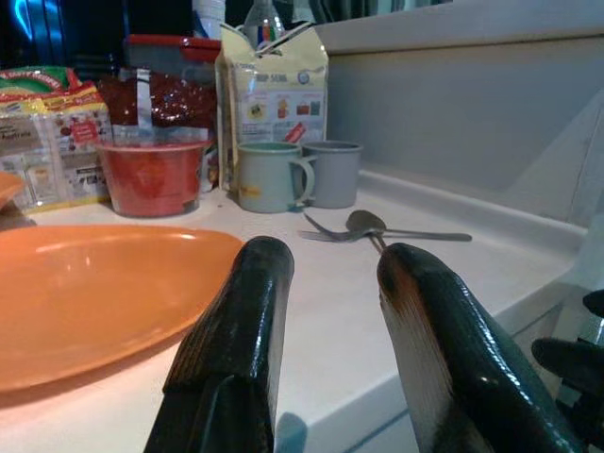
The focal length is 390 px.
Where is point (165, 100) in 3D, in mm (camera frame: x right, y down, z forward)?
(-191, -172, 513)

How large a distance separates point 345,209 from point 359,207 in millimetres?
21

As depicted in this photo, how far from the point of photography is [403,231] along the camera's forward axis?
0.432 m

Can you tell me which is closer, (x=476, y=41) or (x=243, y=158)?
(x=476, y=41)

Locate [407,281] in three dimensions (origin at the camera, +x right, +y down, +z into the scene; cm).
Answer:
(2.1, 1.1, 8.0)

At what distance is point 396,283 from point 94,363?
0.176m

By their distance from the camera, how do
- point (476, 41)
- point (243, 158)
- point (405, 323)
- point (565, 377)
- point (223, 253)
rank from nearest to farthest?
point (405, 323)
point (565, 377)
point (223, 253)
point (476, 41)
point (243, 158)

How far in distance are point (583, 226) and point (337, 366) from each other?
30.8cm

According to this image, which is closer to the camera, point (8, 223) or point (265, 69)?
point (8, 223)

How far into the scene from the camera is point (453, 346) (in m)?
0.061

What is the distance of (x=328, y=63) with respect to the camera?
59.4cm

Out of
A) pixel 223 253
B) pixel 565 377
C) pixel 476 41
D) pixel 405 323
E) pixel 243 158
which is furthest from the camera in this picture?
pixel 243 158

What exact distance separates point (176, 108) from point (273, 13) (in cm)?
22.1

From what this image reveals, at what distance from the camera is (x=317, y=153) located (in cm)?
49.6

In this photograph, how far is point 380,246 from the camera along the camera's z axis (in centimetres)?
39.8

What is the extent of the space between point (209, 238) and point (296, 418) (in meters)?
0.214

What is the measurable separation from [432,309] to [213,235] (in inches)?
12.61

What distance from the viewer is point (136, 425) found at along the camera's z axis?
178mm

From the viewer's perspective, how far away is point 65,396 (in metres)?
0.191

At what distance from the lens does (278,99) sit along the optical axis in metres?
0.525

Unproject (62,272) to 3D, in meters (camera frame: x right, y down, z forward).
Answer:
(-0.196, 0.036, 0.304)

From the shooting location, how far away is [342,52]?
0.546 m
